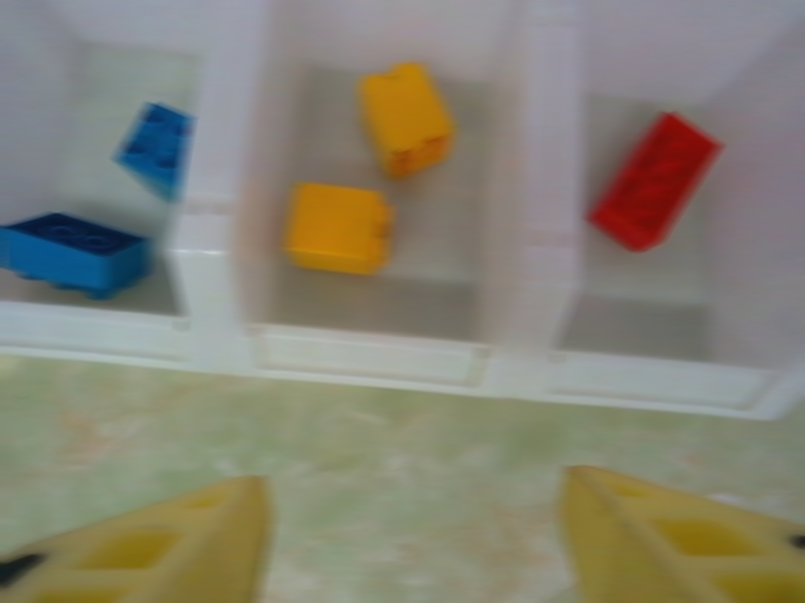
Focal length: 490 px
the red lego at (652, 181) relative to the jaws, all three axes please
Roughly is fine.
12cm right, 3cm up and 17cm forward
